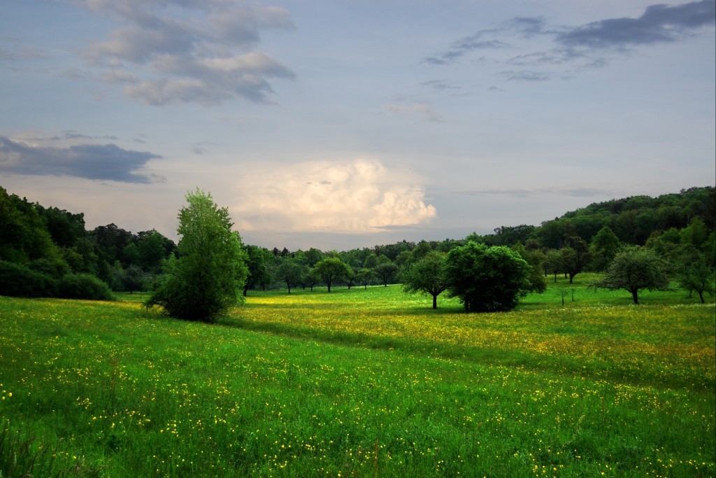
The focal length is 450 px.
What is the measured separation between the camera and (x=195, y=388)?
43.9 feet

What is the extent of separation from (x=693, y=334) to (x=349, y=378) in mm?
30453

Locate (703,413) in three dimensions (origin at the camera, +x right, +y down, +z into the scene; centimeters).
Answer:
(1146, 579, 1495)

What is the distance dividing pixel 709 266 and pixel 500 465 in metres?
73.2

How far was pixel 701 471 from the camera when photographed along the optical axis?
10.3 metres

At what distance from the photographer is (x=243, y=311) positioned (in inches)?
2233

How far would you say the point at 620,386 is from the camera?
18.3 m

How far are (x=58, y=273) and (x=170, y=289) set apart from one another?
117 feet

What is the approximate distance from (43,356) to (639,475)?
17.7m

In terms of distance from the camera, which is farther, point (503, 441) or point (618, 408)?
point (618, 408)

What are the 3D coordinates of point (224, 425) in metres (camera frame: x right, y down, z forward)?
(-3.09, 4.34, 10.48)

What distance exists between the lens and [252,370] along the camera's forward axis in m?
16.8

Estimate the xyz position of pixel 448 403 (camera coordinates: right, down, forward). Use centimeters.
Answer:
(282, 513, 1407)

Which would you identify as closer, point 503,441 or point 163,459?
point 163,459

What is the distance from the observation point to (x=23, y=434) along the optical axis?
8180 mm

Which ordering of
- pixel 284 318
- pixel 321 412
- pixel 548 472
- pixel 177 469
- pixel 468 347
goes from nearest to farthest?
pixel 177 469, pixel 548 472, pixel 321 412, pixel 468 347, pixel 284 318

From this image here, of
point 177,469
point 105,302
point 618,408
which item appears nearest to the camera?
point 177,469

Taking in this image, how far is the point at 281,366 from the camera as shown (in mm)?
18000

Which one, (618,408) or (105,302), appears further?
(105,302)

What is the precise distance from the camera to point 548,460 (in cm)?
1054

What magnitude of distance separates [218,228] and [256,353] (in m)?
23.9

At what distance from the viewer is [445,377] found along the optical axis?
18.2 m

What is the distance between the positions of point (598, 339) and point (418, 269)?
36568mm
